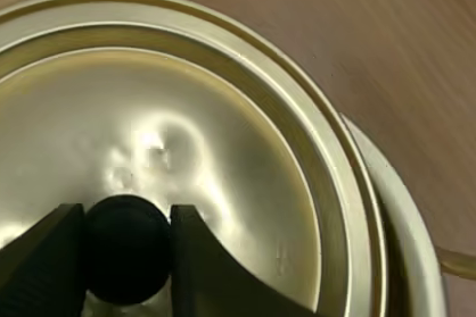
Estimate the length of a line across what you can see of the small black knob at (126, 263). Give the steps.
Actual span ~ 2.8 cm
Opposite edges: (126, 194), (126, 303)
Span in the image = 303 - 194 = 109 px
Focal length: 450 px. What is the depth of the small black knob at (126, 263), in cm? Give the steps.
Distance = focal length * actual span / span in the image = 450 * 2.8 / 109 = 11.6 cm
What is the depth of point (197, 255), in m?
0.09
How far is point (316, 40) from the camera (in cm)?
25.7
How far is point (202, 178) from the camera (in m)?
0.15
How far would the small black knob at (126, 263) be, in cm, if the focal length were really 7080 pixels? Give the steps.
Distance = focal length * actual span / span in the image = 7080 * 2.8 / 109 = 181.9 cm
